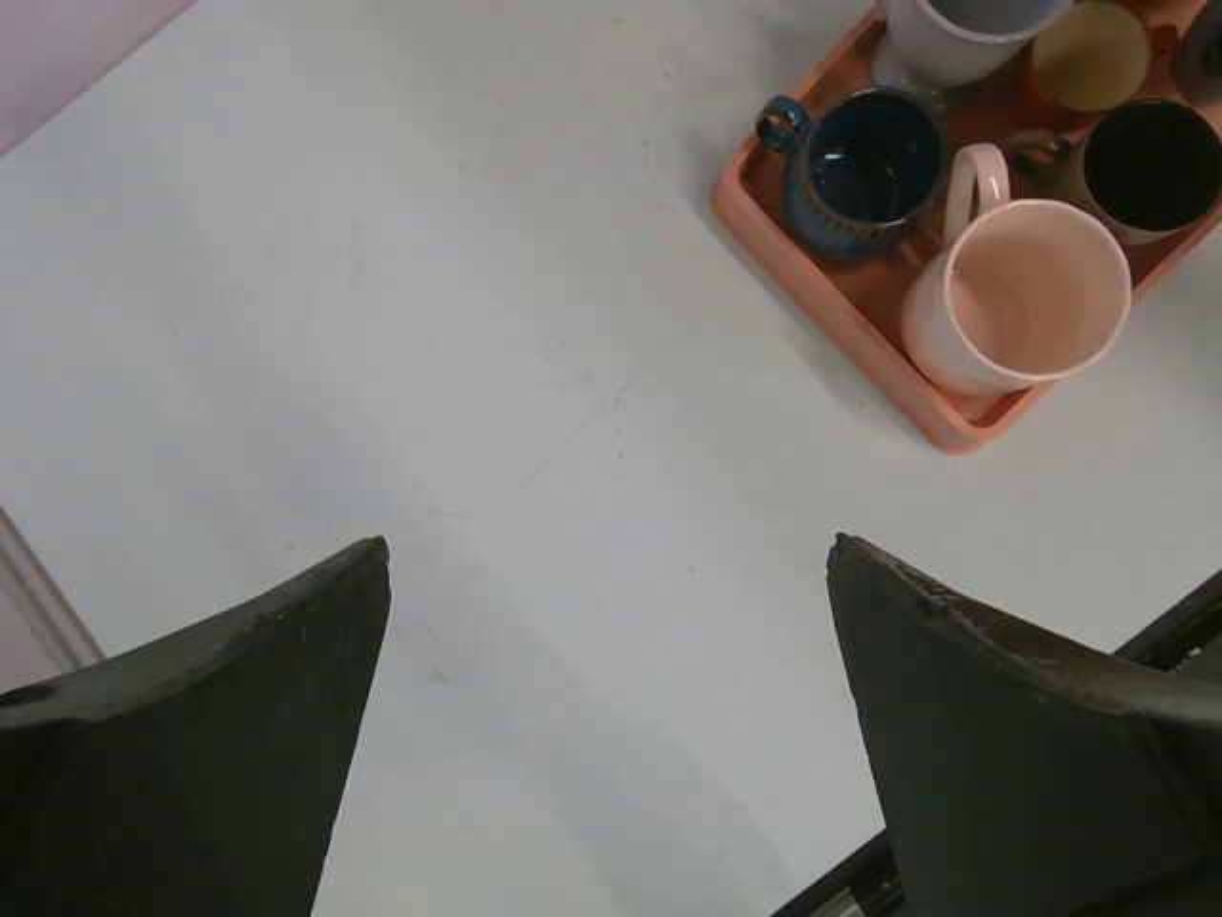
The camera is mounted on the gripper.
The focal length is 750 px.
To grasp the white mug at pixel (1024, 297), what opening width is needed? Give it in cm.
9.3 centimeters

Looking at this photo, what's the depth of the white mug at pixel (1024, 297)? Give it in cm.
42.1 centimeters, roughly.

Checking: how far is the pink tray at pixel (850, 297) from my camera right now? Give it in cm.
Roughly 44.9 centimeters.

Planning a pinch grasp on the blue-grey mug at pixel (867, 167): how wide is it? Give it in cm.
About 8.4 centimeters.

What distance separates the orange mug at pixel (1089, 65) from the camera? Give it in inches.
Roughly 15.8 inches from the viewpoint.

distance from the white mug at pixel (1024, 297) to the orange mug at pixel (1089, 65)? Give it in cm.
Around 12.5 centimeters, point to point.

